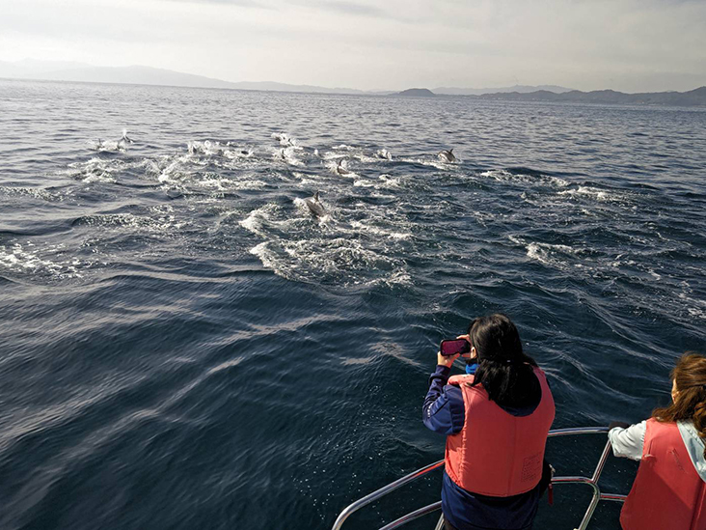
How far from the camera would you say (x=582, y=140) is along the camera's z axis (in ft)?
166

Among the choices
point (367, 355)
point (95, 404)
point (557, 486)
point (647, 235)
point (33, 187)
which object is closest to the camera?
point (557, 486)

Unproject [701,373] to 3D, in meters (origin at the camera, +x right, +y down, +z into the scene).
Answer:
(2.78, 0.86, 3.41)

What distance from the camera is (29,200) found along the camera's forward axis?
1828 cm

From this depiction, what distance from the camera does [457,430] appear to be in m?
3.63

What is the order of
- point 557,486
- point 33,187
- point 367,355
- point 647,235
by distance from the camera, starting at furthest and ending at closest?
point 33,187, point 647,235, point 367,355, point 557,486

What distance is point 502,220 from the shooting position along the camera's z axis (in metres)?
18.6

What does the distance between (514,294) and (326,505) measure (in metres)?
8.28

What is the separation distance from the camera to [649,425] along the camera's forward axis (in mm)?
3725

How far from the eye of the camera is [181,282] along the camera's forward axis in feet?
40.5

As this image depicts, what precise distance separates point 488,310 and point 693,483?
311 inches

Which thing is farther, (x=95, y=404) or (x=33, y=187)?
(x=33, y=187)

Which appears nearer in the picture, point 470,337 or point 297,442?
point 470,337

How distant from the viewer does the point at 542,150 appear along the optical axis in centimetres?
4070

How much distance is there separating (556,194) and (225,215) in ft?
56.9

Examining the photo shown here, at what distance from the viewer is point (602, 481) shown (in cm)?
653

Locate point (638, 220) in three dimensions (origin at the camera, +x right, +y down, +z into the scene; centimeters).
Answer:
(1257, -196, 1882)

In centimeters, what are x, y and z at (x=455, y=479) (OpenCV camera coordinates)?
(91, 190, 379)

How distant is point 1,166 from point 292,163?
666 inches

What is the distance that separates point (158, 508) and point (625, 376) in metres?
8.98

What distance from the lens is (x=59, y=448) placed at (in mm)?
6732

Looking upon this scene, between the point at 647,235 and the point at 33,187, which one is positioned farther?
the point at 33,187

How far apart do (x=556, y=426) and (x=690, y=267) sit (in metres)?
10.2
